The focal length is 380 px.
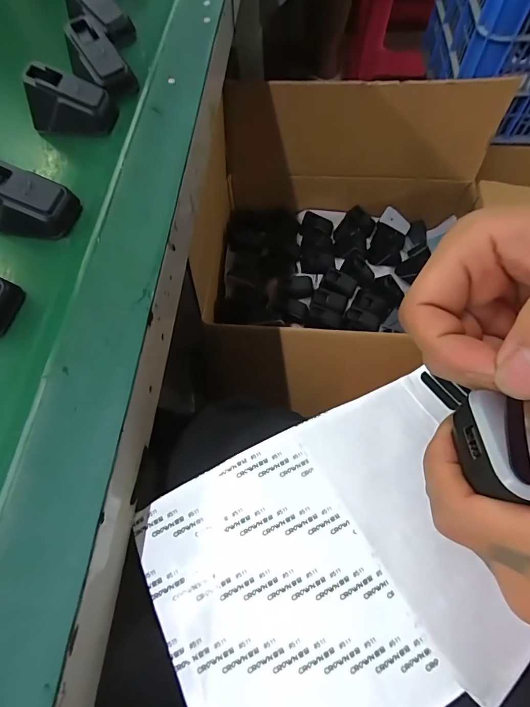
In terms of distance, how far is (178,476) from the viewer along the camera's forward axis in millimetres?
252

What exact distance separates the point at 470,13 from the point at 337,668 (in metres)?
0.973

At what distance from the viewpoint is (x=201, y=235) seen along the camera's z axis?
0.703 metres

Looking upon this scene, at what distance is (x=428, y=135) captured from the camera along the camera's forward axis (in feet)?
2.191

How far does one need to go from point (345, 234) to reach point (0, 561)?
2.508 ft

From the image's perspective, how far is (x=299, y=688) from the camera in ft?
0.659

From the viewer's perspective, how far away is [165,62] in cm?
37.6

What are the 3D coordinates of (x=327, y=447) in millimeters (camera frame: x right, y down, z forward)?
(42, 63, 253)

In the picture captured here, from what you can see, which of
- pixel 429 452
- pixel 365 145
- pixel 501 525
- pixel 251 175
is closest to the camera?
pixel 501 525

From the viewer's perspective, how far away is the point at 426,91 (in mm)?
601

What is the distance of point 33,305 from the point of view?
264 millimetres

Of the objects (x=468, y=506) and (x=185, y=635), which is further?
(x=185, y=635)

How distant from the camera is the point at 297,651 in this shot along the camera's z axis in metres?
0.207

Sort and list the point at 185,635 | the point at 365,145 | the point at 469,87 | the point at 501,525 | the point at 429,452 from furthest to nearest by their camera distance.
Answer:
the point at 365,145 > the point at 469,87 > the point at 185,635 > the point at 429,452 > the point at 501,525

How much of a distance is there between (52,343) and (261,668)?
230 millimetres

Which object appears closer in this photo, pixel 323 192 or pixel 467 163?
pixel 467 163

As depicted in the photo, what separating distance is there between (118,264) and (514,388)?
0.813 ft

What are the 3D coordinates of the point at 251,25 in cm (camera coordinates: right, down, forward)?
(-2.8, -67.4, 77.5)

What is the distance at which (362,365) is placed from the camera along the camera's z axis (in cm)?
60.1

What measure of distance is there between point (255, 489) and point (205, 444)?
48 millimetres

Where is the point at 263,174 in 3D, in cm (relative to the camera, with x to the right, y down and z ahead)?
(-0.4, -37.0, 77.9)

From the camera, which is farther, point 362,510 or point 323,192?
point 323,192

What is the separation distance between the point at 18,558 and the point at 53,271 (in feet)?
0.620
